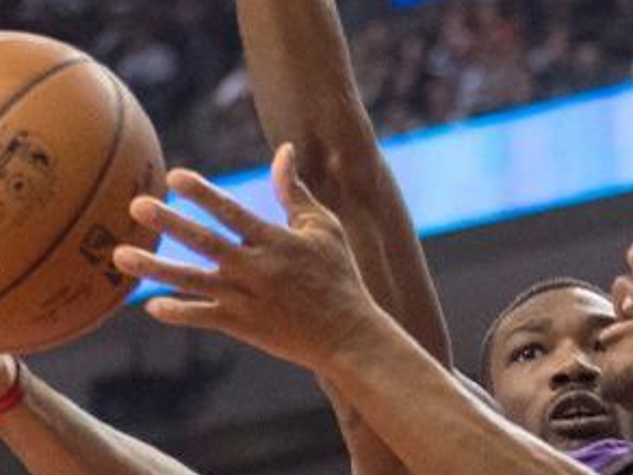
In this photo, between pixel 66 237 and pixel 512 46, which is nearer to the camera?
pixel 66 237

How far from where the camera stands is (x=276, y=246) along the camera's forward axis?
246cm

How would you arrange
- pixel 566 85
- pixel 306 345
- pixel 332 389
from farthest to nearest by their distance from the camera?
pixel 566 85 > pixel 332 389 > pixel 306 345

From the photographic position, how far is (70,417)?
2.96 metres

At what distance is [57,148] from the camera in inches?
111

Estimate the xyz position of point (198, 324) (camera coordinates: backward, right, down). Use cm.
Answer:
(-247, -10, 8)

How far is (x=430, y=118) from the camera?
13861mm

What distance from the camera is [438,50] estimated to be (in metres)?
14.7

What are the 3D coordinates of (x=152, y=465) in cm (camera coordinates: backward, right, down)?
(-301, -18, 24)

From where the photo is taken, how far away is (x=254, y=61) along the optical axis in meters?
3.30

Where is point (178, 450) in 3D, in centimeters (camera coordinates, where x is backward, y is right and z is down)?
(-1709, -84, 129)

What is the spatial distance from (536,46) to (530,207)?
1312 millimetres

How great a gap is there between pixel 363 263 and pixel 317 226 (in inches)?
32.5

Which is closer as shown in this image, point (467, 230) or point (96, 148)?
point (96, 148)

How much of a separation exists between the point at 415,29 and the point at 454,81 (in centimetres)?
99

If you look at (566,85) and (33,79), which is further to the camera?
(566,85)

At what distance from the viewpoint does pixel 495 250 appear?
1359 cm

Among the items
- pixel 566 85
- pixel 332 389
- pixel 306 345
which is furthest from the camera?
pixel 566 85

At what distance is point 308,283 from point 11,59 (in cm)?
57

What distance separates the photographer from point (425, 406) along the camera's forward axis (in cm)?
250

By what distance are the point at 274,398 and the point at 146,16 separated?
8.12 feet

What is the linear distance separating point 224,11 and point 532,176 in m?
3.86

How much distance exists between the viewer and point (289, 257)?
8.11 ft
